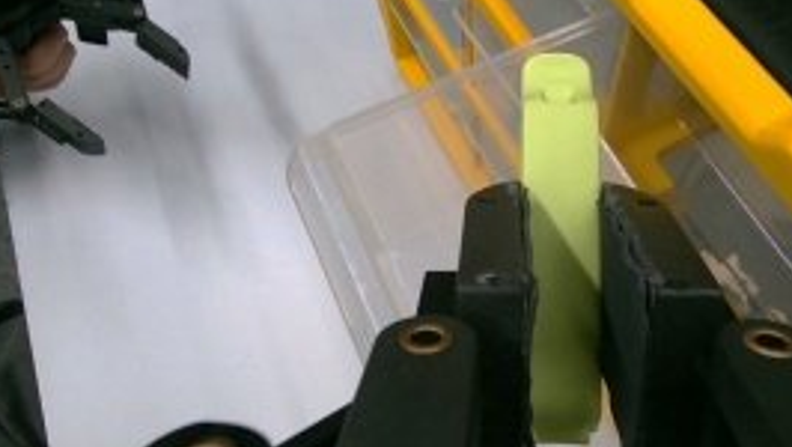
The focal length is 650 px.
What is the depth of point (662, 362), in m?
0.071
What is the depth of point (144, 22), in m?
0.424
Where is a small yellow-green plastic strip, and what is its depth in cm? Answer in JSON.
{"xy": [561, 105], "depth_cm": 9.3}
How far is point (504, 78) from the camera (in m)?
0.183
